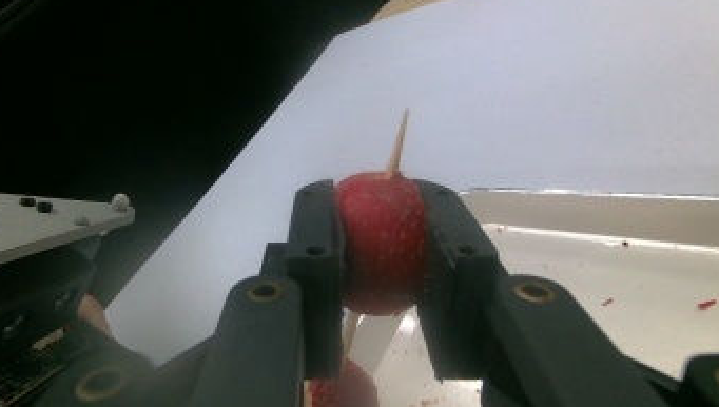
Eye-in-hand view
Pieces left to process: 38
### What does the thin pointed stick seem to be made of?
It seems to be made of wood.

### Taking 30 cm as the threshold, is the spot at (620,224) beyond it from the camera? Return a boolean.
False

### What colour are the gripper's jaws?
Dark grey or black

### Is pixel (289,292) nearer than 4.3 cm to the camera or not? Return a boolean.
False

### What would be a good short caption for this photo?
Robot gripper holding a skewered red fruit

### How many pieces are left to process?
There are 38 pieces left to process.

